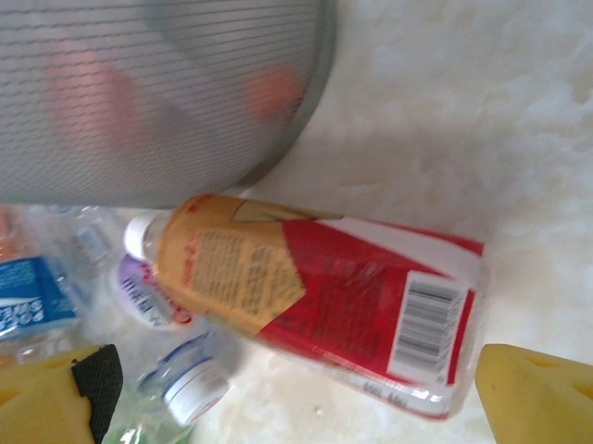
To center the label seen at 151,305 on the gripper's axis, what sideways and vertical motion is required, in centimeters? left by 7.9 centimeters, down by 5.3 centimeters
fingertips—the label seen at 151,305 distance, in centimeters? approx 13.2 centimeters
